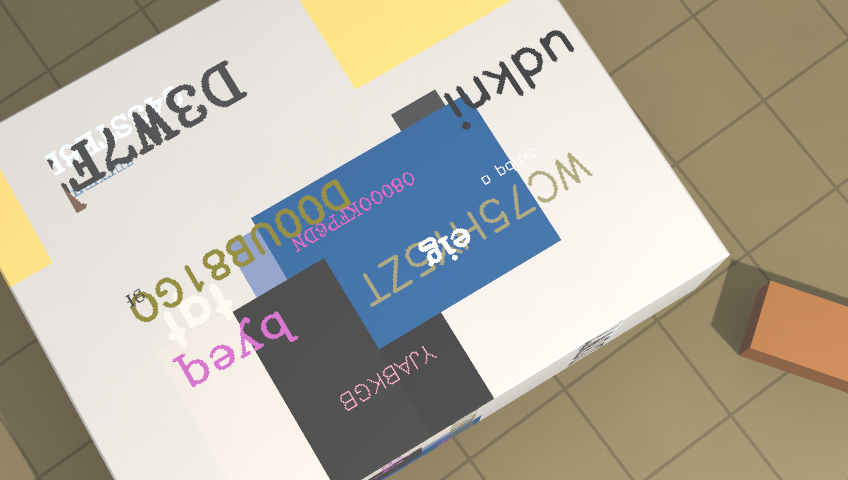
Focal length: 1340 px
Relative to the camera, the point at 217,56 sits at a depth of 44.8cm.
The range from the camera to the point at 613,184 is 43.8cm.
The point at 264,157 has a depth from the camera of 44.0cm.
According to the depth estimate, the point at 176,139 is 44.2cm from the camera.
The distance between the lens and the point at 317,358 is 42.5cm.
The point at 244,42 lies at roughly 44.9cm from the camera.
